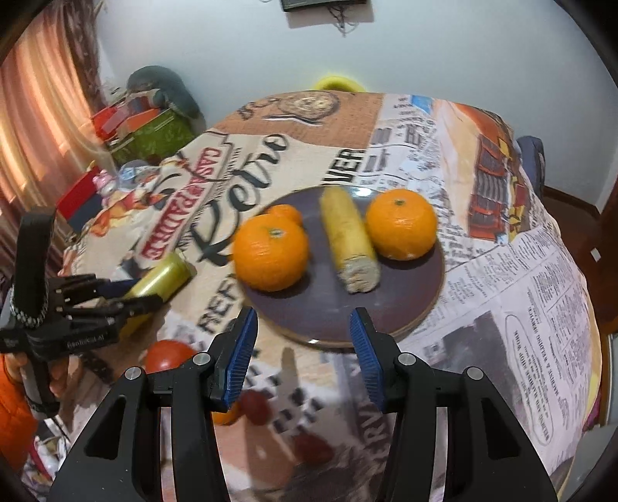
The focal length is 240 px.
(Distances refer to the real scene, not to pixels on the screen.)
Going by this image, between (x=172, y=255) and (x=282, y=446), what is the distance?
0.205m

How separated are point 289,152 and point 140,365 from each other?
0.360 metres

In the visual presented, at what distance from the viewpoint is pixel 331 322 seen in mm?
171

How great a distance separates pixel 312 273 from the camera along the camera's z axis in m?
0.212

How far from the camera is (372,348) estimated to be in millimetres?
83

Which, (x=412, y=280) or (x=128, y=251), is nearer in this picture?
(x=412, y=280)

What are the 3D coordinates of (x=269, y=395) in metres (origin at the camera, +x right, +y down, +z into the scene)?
(-0.023, 0.101, 0.150)

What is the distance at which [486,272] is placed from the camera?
17.5 centimetres

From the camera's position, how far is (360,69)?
88.0cm

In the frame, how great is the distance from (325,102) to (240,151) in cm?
22.4

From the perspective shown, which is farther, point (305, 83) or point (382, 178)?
point (305, 83)

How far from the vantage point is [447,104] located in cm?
34.2

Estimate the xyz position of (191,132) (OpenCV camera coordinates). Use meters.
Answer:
(-0.764, -0.852, 1.361)

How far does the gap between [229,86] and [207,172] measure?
1.138 meters

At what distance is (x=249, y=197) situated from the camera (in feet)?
1.028

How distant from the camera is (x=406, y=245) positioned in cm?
18.1

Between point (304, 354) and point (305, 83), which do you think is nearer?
point (304, 354)

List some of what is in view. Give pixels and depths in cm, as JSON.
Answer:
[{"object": "dark purple plate", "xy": [406, 301], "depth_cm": 17.2}]
